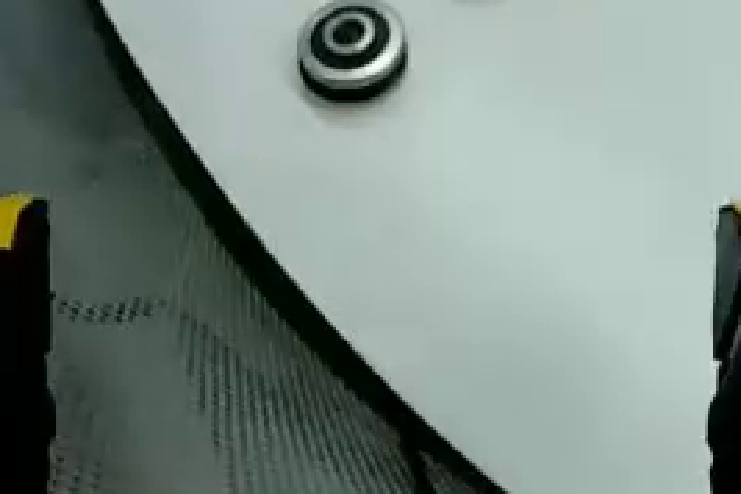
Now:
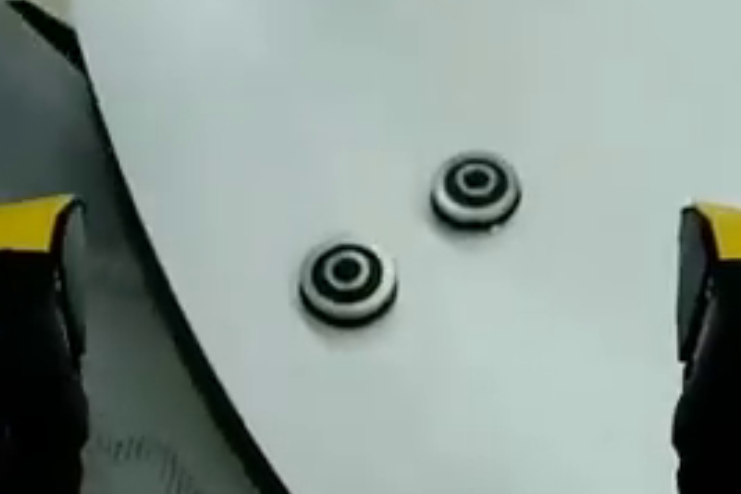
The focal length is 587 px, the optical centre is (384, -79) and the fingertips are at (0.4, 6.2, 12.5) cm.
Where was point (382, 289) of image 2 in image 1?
[389, 50]
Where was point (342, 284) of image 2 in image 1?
[345, 48]
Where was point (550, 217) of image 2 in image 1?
out of view
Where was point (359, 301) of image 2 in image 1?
[364, 65]
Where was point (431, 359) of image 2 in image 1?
[448, 139]
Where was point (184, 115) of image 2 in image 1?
out of view
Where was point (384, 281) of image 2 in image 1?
[391, 42]
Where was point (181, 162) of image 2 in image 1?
out of view
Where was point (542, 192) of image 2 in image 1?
out of view
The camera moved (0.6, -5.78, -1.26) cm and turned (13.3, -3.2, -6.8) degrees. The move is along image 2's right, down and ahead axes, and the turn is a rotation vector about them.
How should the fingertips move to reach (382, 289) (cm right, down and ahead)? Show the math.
In image 1: (389, 50)
Lens distortion: too large to triangulate
Depth ≈ 21.2 cm
Right of the camera ≈ -0.1 cm
Down from the camera ≈ 15.4 cm
From the fingertips = (right, down, depth) - fingertips = (-0.1, 15.4, 21.2) - (0.4, 6.2, 12.5) = (-0.5, 9.2, 8.7) cm
If I closed now, would that point be between the fingertips? no
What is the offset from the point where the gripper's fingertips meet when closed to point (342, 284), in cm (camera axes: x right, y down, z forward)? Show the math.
In image 1: (345, 48)
Lens distortion: too large to triangulate
Depth ≈ 21.3 cm
Right of the camera ≈ -1.8 cm
Down from the camera ≈ 15.3 cm
From the fingertips = (right, down, depth) - fingertips = (-1.8, 15.3, 21.3) - (0.4, 6.2, 12.5) = (-2.2, 9.1, 8.8) cm
If I closed now, would that point be between the fingertips? no
